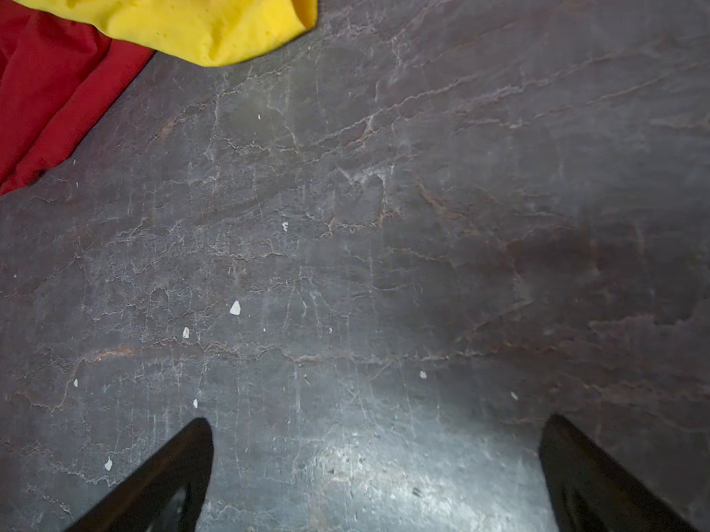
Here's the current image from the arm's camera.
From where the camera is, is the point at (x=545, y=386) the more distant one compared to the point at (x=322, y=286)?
No.

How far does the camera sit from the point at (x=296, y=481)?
About 18.3cm.

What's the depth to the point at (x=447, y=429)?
About 14.7cm.

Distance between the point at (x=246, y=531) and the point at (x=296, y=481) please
About 4.4cm.

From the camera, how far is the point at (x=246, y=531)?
About 19.5cm.

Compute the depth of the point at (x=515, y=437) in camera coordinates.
About 13.4cm.

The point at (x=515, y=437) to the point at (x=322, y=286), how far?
About 11.0cm.

